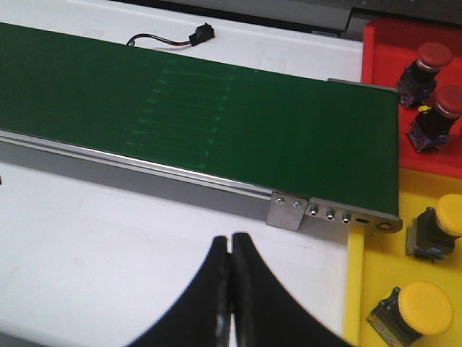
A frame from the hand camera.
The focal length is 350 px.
Which is nearer to us in this shot, the red button at [435, 54] or the yellow tray at [379, 265]?
Answer:
Looks like the yellow tray.
How wide does the red button at [435, 54] measure? A rough figure will do.
Answer:
4 cm or so.
